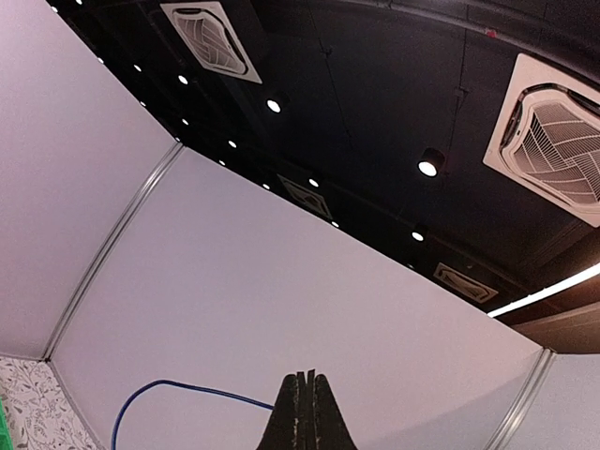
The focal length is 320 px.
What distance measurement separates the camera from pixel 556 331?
265.2cm

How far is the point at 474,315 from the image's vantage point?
597 mm

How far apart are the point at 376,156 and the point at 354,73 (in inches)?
37.15

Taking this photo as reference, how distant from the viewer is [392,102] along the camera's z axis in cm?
241.8

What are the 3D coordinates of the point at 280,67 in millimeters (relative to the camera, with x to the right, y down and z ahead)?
(-191, -1447, 2753)

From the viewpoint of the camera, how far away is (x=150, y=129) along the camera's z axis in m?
0.912

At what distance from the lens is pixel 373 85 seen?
2380 mm

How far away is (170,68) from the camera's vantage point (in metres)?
3.276

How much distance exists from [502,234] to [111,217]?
3268mm

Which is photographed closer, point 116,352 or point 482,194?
point 116,352

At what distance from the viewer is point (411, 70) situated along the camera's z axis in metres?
2.066

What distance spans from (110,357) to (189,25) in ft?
8.505

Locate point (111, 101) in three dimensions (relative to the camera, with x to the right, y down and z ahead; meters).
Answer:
(-0.540, -0.343, 0.754)

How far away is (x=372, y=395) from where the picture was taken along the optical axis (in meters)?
0.593

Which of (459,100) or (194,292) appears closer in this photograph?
(194,292)

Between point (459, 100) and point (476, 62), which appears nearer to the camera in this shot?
point (476, 62)

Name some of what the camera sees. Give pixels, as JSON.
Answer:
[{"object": "thin blue cable", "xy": [187, 386]}]

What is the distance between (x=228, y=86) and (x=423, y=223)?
2.702m
